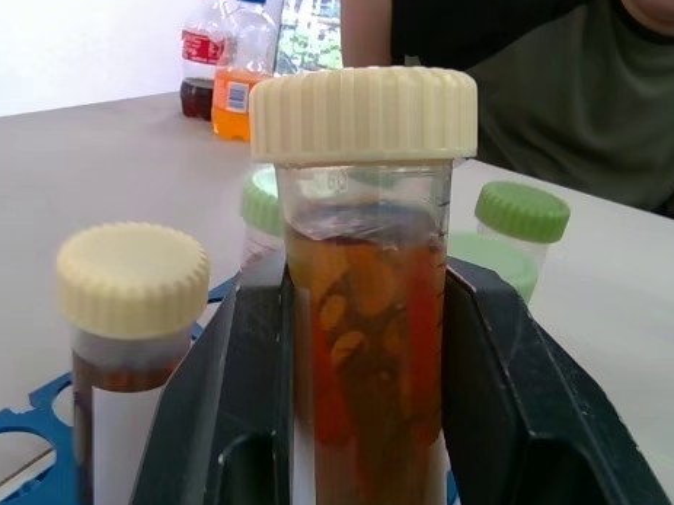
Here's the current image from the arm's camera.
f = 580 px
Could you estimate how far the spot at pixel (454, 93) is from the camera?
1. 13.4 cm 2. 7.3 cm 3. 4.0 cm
2
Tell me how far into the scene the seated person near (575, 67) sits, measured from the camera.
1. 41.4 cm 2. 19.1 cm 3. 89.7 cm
3
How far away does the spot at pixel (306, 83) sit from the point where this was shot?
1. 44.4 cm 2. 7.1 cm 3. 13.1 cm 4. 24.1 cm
2
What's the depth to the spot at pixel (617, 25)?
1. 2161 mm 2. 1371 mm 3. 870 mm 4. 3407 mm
3
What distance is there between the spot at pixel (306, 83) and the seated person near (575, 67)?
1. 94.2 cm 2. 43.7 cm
1
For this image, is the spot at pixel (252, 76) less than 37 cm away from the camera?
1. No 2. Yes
1
